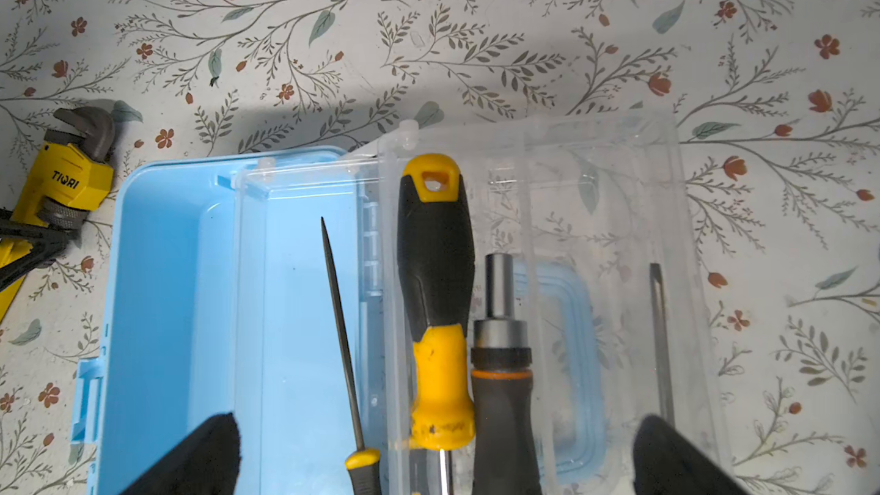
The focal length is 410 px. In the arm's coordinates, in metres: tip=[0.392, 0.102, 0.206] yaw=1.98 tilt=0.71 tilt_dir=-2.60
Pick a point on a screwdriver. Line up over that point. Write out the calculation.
Screwdriver: pixel (436, 254)
Where the gripper would land: (451, 388)
Offset right in the image ≈ -0.005 m
Offset up in the image ≈ 0.047 m
Image right, in the arm's axes = (cos(yaw), sin(yaw)) = (cos(1.98), sin(1.98)) = (-0.398, 0.917)
Image up, in the arm's axes = (-sin(yaw), cos(yaw)) = (-0.917, -0.398)
Move = offset right · image right + offset up · image up = -0.005 · (-0.398, 0.917) + 0.047 · (-0.917, -0.398) = (-0.041, -0.023) m
Goal = tip + move = (0.392, 0.102) + (-0.041, -0.023) = (0.351, 0.079) m
Length of the move = √((-0.041)² + (-0.023)²) = 0.047 m
Lined up already (within 0.02 m)? 0.047 ≥ 0.02, so no
